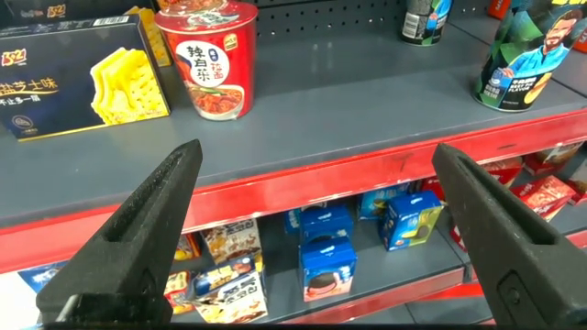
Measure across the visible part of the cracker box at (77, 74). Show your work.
Physical size ≈ 11.0 cm
Endpoints: (68, 21), (87, 129)
Size in pixels = √((87 − 68)² + (129 − 21)²) = 110 px
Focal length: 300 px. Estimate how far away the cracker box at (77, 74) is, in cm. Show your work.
Distance from the camera = focal length × physical size ÷ size in pixels = 300 × 11.0 ÷ 110 = 30.0 cm
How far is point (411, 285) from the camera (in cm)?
62.3
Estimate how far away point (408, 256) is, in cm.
66.5
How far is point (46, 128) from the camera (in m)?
0.323
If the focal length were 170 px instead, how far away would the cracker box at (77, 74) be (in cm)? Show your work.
Distance from the camera = focal length × physical size ÷ size in pixels = 170 × 11.0 ÷ 110 = 17.0 cm
